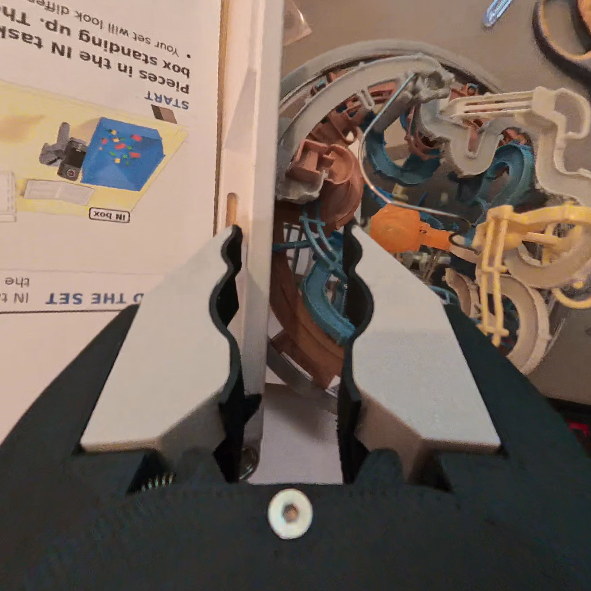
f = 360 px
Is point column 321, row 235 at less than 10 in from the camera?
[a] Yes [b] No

[a] Yes

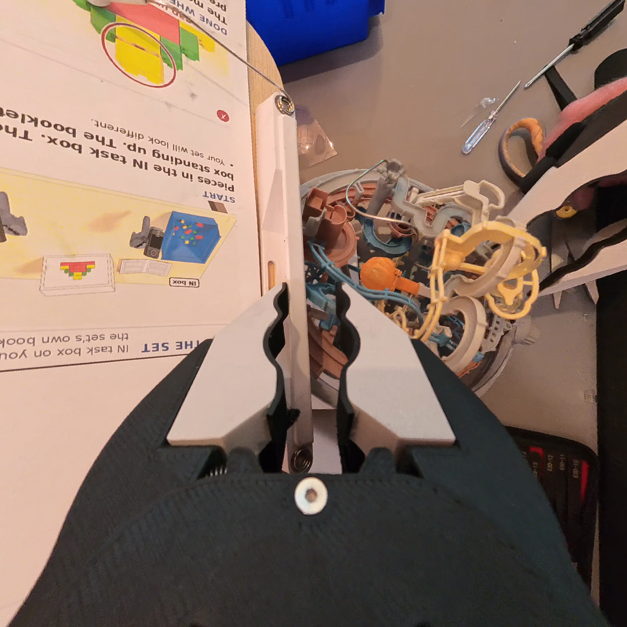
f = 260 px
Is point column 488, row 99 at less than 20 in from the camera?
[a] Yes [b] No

[a] Yes

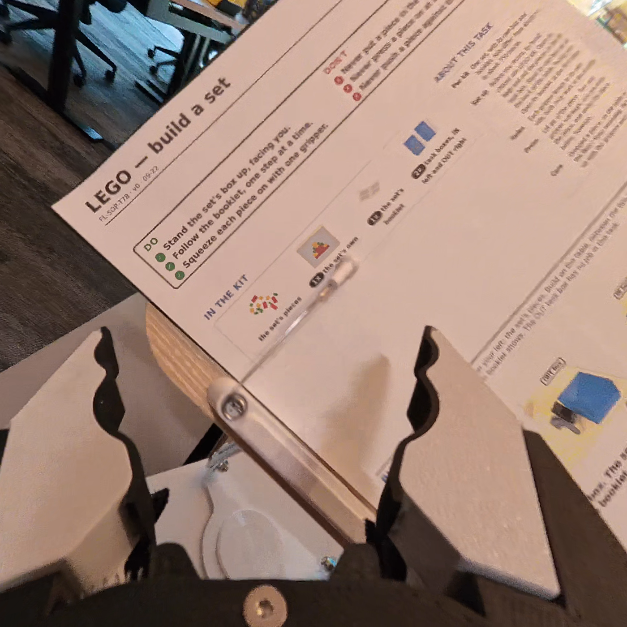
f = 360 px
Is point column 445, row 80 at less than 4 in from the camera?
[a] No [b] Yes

[a] No

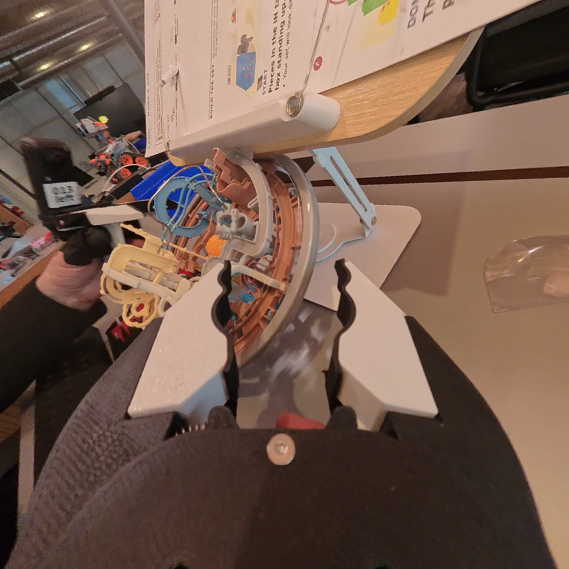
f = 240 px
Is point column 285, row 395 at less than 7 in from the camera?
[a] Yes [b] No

[b] No

